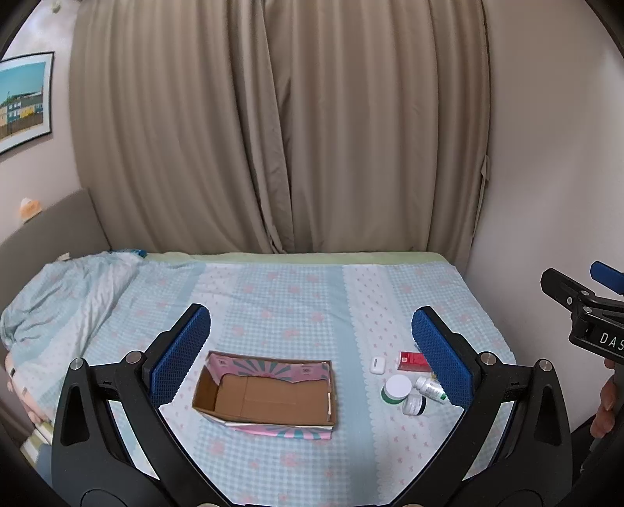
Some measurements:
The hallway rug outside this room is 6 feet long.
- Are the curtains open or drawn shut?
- Drawn shut
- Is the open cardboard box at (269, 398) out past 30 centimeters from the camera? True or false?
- true
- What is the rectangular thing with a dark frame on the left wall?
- It is a framed picture showing buildings under a blue-green sky.
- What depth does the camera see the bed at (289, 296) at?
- about 90.4 centimeters
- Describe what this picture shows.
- A gripper with two blue-padded jaws is held over a bed with a patterned light blue cover, on which sit an empty cardboard box and a group of small items, with long beige-brown curtains behind.
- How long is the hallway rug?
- The hallway rug is 6 feet long.
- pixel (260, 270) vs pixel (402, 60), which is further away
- pixel (260, 270)
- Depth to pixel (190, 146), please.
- about 82.8 centimeters
